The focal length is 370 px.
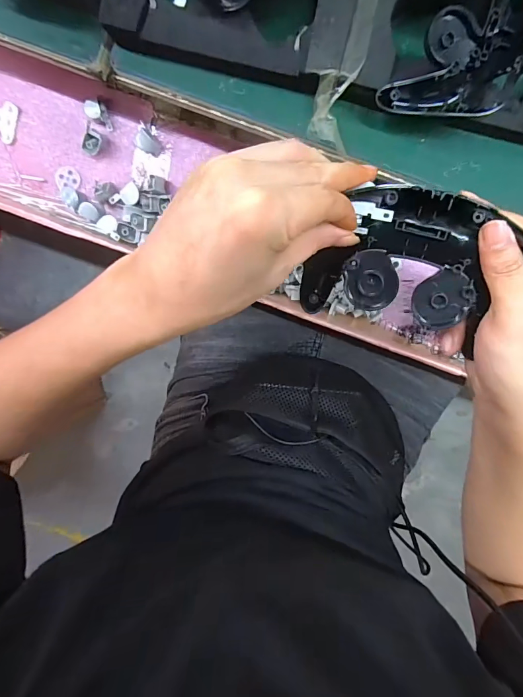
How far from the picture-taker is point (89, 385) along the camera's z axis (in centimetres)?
126.5

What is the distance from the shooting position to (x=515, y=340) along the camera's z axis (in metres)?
0.210

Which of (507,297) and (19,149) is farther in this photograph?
(19,149)

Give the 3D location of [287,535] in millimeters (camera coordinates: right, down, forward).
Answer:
(21, 143, 297)

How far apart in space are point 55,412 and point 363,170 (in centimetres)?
127.4

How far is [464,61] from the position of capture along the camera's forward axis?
0.255 m

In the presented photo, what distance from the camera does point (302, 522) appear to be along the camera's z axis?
12.86 inches

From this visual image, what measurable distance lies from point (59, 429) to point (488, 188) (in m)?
1.336

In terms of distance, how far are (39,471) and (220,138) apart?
1256 millimetres

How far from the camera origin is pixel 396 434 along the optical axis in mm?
482

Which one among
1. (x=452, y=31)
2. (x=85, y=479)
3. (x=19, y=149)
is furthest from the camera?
(x=85, y=479)

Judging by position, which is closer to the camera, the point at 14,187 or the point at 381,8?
the point at 381,8

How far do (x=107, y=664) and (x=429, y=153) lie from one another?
1.338 feet

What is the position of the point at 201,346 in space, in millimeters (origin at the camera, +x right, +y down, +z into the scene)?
(-82, -5, 515)

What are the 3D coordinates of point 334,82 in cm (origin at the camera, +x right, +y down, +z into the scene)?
(5.7, -21.1, 28.0)

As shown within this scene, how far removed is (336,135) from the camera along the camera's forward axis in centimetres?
31.1

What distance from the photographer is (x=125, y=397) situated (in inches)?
46.29

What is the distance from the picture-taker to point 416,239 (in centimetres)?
25.0

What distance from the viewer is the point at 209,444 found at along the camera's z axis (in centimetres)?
41.9

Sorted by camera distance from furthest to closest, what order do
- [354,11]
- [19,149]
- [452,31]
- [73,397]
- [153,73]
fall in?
1. [73,397]
2. [19,149]
3. [153,73]
4. [354,11]
5. [452,31]

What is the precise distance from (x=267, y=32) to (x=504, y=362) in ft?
0.998

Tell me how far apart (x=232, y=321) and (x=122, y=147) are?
0.247 meters

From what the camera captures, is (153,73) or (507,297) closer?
(507,297)
